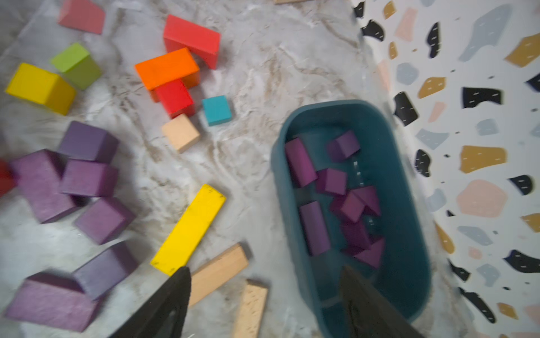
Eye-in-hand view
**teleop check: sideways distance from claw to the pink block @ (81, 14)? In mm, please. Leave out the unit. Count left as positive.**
+199

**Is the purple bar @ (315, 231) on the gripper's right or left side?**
right

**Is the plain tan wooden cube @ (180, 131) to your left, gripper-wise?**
Yes

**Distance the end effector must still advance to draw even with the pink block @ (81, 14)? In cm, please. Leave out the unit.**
18.3

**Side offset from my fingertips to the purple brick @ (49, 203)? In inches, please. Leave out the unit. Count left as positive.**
+7.7

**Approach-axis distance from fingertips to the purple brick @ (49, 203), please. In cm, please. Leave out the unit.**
7.4

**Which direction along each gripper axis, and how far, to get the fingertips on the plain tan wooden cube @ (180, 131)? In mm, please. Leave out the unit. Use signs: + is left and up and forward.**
[+96, +28, +139]

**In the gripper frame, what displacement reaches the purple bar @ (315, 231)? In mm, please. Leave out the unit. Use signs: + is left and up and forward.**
[-62, -87, +119]

